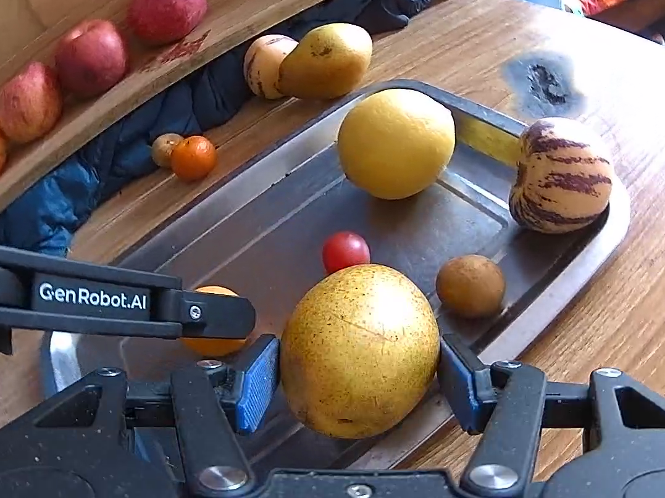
[request] If a robot used the purple-striped cream melon-like fruit at 561,190's position as its estimate of where the round yellow citrus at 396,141 is, which way would that estimate be off in the image, left or right?
[reply] right
[request] Is it a mistake to think the brown kiwi-like fruit at 468,282 is smaller in real life than the round yellow citrus?
[reply] no
[request] Compared with the brown kiwi-like fruit at 468,282, does the round yellow citrus have more room between it and the photo's top edge?
[reply] no
[request] If this image were projected onto a see-through screen, is the purple-striped cream melon-like fruit at 561,190 on the right or left for viewers on the projector's side?
[reply] right
[request] A case fits the round yellow citrus snugly. Would there be room to spare if the brown kiwi-like fruit at 468,282 were put in it instead?
[reply] yes
[request] If the arm carries something sideways from the red cherry tomato at 345,249 to the brown kiwi-like fruit at 468,282, which direction does it move across the picture, right or left?
[reply] right
